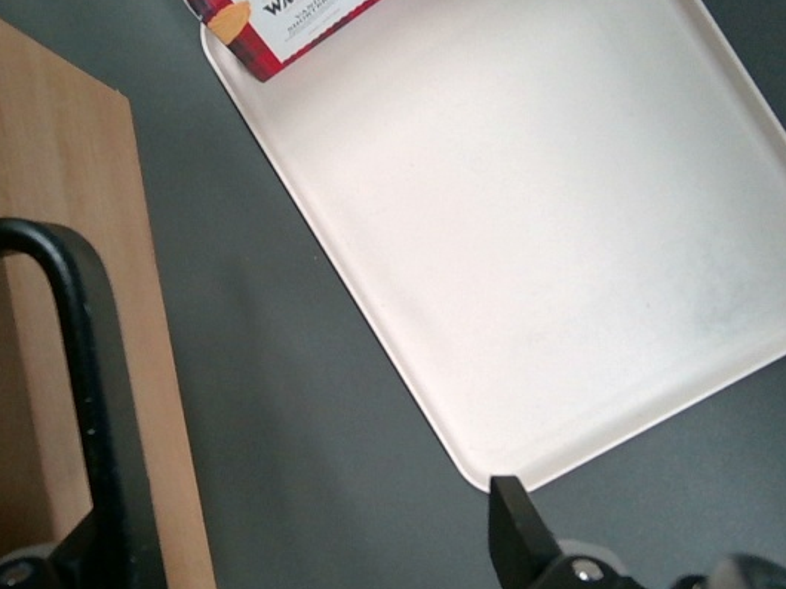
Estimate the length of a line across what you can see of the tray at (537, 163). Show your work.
Real size ≈ 27.0 cm
Edge pixels: (345, 283), (730, 52)
Size in the image = √((730 - 345)² + (283 - 52)²) = 449 px
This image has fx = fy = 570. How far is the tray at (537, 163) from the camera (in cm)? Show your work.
Distance from the camera = focal length · real size / size in the image = 570 · 27.0 / 449 = 34.3 cm
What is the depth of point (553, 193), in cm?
35.9
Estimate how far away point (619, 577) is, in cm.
9.4
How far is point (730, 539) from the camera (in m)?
0.357
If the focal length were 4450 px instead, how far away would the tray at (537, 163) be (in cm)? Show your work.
Distance from the camera = focal length · real size / size in the image = 4450 · 27.0 / 449 = 267.6 cm
